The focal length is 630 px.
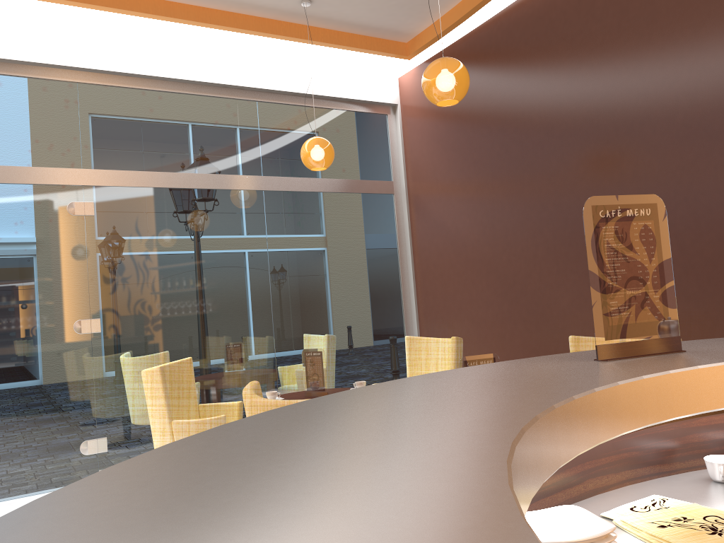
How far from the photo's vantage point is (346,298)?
655 cm

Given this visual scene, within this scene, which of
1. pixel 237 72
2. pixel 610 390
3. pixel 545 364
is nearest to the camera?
pixel 610 390

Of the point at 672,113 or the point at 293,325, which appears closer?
the point at 672,113

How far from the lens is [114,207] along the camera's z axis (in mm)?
5461

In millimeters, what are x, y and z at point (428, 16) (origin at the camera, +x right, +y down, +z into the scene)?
(641, -2445, 6014)

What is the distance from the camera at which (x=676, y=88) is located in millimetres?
4000

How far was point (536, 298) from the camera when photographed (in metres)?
5.33

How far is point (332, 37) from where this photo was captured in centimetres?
613

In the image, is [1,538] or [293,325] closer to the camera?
[1,538]

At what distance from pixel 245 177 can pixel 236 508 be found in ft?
18.7

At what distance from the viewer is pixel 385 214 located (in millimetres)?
6893

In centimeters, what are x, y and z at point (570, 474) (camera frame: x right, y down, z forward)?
(45, 44, 136)

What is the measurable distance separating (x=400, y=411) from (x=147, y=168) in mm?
5128

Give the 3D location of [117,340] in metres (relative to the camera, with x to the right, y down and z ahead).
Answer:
(-2.10, 0.59, 5.38)

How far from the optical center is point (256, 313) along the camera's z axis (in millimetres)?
6034

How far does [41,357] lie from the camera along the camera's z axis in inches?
200

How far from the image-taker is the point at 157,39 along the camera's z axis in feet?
18.7

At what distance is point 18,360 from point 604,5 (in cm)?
522

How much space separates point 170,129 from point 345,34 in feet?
6.42

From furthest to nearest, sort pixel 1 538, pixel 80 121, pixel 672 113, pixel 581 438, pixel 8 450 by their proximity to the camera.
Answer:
1. pixel 80 121
2. pixel 8 450
3. pixel 672 113
4. pixel 581 438
5. pixel 1 538

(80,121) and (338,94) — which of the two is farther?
(338,94)

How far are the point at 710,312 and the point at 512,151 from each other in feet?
7.46

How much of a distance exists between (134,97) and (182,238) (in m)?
1.32
